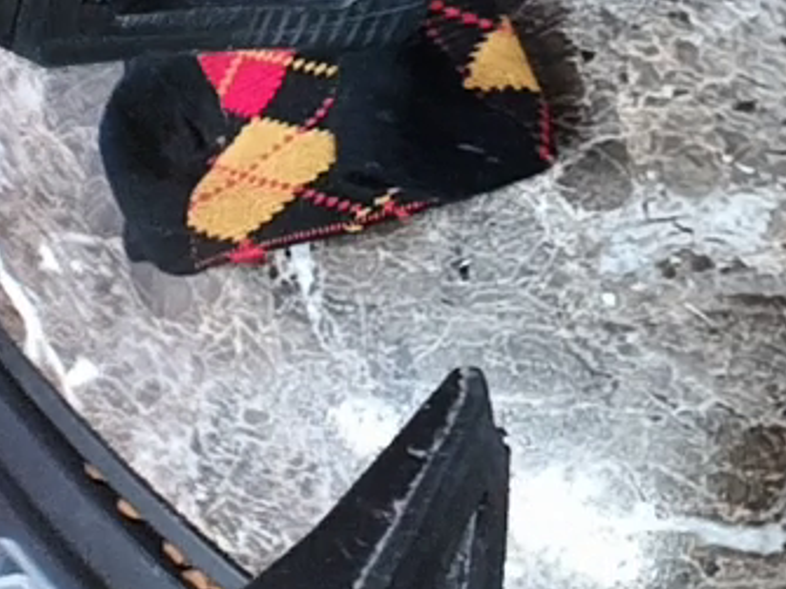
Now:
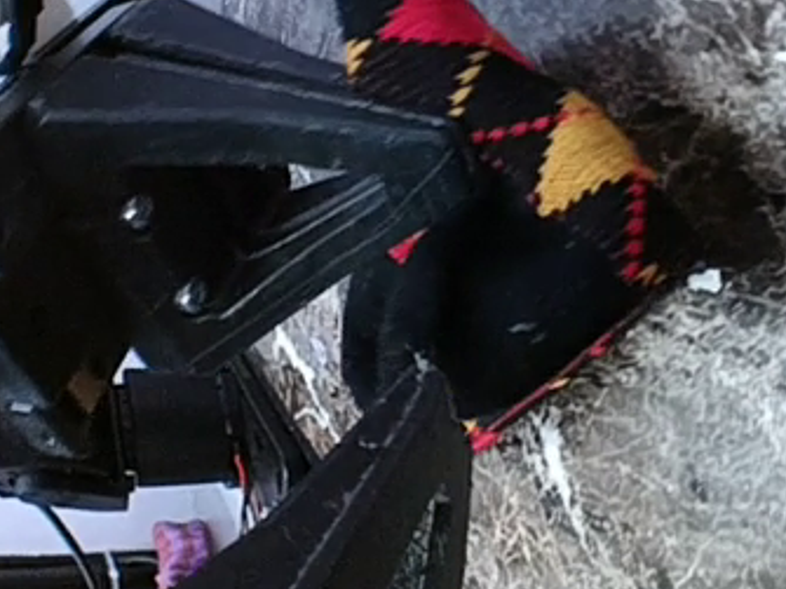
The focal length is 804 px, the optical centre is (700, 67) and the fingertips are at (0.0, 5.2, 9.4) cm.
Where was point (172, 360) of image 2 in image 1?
[31, 25]
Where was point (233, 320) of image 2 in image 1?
[123, 27]
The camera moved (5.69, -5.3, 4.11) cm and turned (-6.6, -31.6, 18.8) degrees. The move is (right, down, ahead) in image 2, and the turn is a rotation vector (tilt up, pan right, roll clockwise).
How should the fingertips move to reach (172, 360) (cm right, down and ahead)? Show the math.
Match in image 1: (31, 25)
Lens distortion: large, but it mostly cancels out here
Corrected for the turn = (31, 25) rotated by (6.6, 31.6, -18.8) degrees = (582, 58)
Shift in x = 582 - 172 = 410 px
Pixels from centre = 582 - 700 = -118 px
Depth = (focal length × move right - pixels from centre × move ahead) / shift = (804 × 5.69 - (-118) × 4.11) / 410 = (4574.76 - (-484.98)) / 410 = 5059.74 / 410 = 12.3 cm
Right of the camera ≈ -10.0 cm
Down from the camera ≈ 5.6 cm
From the fingertips = (right, down, depth) - fingertips = (-10.0, 5.6, 12.3) - (0.0, 5.2, 9.4) = (-10.0, 0.4, 2.9) cm
Between the fingers? no
